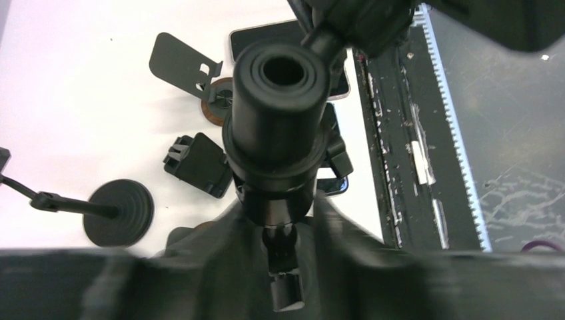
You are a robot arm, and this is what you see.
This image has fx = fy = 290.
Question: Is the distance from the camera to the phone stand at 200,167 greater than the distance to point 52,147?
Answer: No

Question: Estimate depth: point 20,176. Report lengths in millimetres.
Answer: 499 mm

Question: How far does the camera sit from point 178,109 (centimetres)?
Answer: 51.1 cm

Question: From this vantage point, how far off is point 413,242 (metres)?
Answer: 0.418 m

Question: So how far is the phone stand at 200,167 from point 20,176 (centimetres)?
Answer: 35.6 cm

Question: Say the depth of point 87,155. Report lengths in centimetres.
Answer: 50.0 cm

